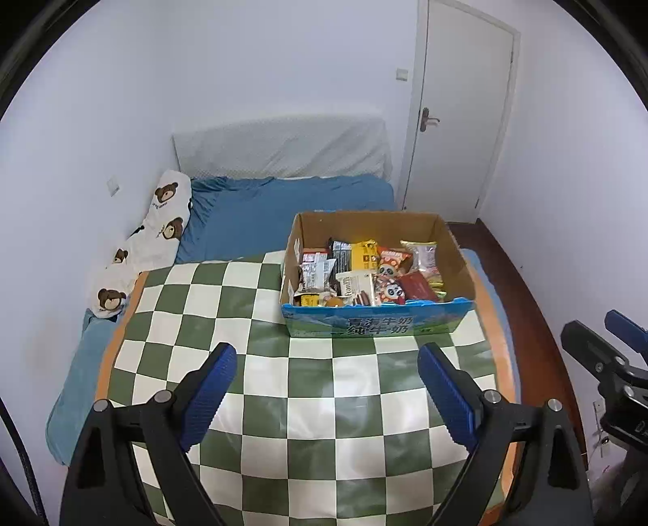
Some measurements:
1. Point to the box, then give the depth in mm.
(377, 320), 388 millimetres
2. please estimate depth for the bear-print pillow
I'd say 1100 millimetres.
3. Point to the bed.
(284, 202)
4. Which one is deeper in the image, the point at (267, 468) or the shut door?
The shut door is the farther one.
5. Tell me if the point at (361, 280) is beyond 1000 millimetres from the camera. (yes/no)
No
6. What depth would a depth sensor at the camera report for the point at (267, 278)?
505 millimetres, roughly.
